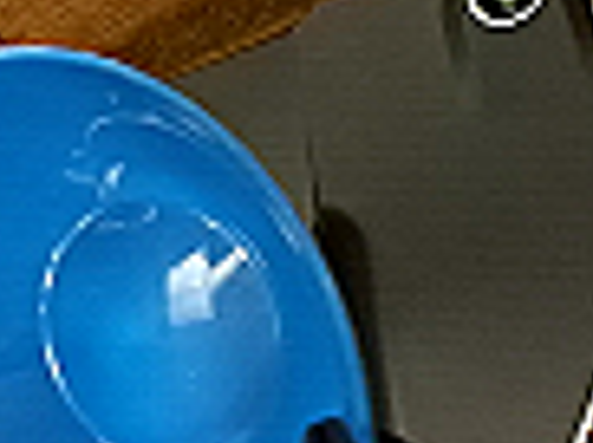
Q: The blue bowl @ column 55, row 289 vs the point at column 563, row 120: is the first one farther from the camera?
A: No
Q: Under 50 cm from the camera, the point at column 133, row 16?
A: No
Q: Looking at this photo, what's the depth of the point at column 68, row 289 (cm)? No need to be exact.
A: ~19 cm
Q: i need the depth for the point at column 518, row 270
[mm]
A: ~411 mm
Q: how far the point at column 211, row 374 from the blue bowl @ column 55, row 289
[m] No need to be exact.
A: ~0.06 m
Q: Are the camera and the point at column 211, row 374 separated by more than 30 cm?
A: No
